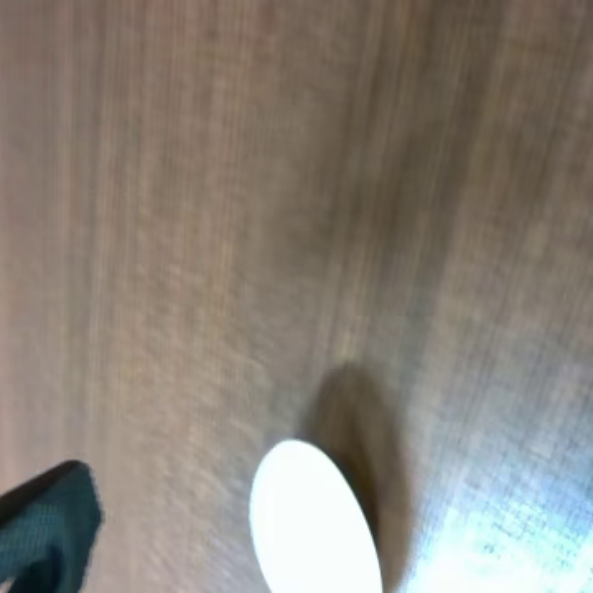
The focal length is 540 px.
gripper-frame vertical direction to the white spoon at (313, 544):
down
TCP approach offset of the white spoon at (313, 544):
2.5 cm
